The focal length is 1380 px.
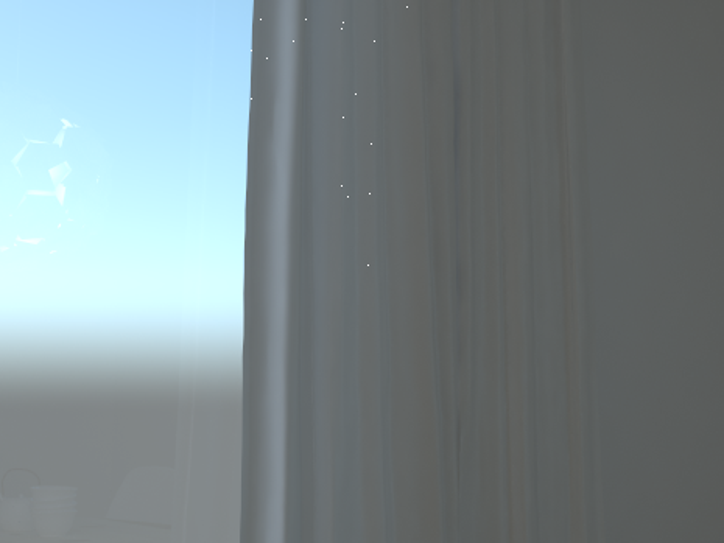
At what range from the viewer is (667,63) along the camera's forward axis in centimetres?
296

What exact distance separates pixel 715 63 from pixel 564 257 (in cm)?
69

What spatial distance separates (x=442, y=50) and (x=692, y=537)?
117 cm

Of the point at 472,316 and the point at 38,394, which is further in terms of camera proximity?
the point at 472,316

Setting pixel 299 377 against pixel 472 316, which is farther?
pixel 472 316

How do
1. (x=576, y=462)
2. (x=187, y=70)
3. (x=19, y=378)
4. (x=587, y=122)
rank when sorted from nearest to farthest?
(x=19, y=378)
(x=187, y=70)
(x=576, y=462)
(x=587, y=122)

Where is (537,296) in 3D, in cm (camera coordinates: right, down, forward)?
(34, 5, 263)

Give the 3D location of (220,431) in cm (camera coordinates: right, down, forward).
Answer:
(-24, 28, 244)

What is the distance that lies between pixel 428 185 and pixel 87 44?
64 cm

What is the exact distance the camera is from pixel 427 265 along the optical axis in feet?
7.99

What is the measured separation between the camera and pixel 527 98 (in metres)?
2.65

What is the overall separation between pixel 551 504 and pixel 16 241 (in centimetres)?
108

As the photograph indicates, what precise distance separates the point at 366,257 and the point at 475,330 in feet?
0.92

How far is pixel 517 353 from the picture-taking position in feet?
8.39

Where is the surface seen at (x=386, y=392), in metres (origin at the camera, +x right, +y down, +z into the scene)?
(0.04, 0.21, 2.39)

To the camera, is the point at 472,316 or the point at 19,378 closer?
the point at 19,378

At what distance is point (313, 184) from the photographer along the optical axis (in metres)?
2.42

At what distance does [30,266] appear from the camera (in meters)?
2.28

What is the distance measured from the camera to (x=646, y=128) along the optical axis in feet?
9.55

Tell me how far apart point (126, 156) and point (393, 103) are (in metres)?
0.47

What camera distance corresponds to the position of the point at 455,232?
98.3 inches

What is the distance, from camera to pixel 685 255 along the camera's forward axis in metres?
2.94

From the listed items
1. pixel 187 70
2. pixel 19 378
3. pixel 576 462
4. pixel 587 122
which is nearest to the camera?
pixel 19 378
